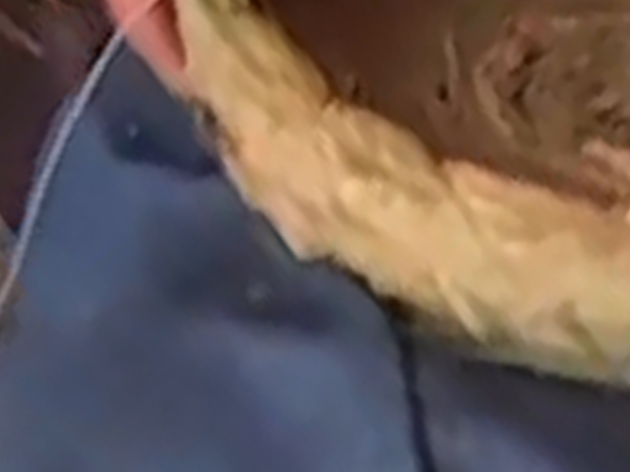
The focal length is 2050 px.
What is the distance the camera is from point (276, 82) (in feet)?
1.136

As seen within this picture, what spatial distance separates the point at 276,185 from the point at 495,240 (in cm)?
5.7

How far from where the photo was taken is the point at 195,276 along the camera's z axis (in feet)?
1.392

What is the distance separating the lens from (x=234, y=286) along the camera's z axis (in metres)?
0.418

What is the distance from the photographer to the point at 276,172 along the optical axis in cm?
36.1

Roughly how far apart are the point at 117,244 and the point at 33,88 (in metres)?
0.563

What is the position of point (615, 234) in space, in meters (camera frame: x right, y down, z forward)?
(0.047, 0.000, 0.322)

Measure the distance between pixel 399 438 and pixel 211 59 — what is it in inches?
2.94

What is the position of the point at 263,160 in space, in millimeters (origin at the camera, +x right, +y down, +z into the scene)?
(-9, -13, 361)

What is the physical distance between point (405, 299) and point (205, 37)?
0.058 m

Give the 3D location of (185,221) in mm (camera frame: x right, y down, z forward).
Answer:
(-27, -3, 431)

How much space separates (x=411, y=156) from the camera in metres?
0.332

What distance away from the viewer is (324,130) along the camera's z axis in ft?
1.105

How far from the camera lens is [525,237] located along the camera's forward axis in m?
0.320

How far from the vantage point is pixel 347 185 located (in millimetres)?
335

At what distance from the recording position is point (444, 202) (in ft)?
1.085
